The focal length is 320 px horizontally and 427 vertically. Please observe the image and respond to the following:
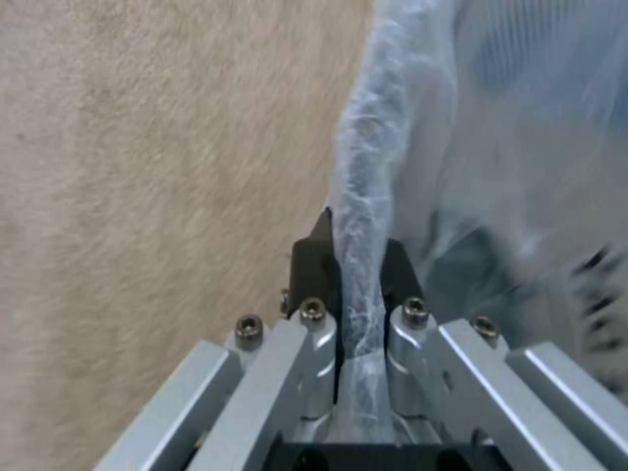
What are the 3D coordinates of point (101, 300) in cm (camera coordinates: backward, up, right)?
(-34.7, -5.1, -23.6)

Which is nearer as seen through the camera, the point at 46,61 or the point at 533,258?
the point at 533,258

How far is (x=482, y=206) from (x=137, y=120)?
381 mm

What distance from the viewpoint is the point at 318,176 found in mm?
362

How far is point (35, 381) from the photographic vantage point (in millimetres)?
336

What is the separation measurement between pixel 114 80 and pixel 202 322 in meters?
0.258

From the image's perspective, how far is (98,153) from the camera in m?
0.377

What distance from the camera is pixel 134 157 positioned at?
0.374m

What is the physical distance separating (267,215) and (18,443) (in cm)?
31.3

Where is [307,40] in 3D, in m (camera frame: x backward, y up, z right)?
(-0.390, 0.183, -0.009)

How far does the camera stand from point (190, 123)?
379 mm

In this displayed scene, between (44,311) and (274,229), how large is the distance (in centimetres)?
26.6

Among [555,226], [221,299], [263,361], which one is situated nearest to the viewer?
[263,361]

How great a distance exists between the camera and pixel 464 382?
76 mm

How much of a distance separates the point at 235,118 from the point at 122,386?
9.96 inches

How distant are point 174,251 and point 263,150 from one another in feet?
0.430

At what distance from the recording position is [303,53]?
0.388 m

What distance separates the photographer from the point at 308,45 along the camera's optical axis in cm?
38.9

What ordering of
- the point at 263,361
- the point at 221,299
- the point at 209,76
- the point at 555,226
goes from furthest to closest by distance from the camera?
the point at 209,76
the point at 221,299
the point at 555,226
the point at 263,361

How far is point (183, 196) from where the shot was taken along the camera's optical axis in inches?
14.30

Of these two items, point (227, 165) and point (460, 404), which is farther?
point (227, 165)

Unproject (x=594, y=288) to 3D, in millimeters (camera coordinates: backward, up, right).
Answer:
(-192, -22, 169)

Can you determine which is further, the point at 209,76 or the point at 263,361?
the point at 209,76
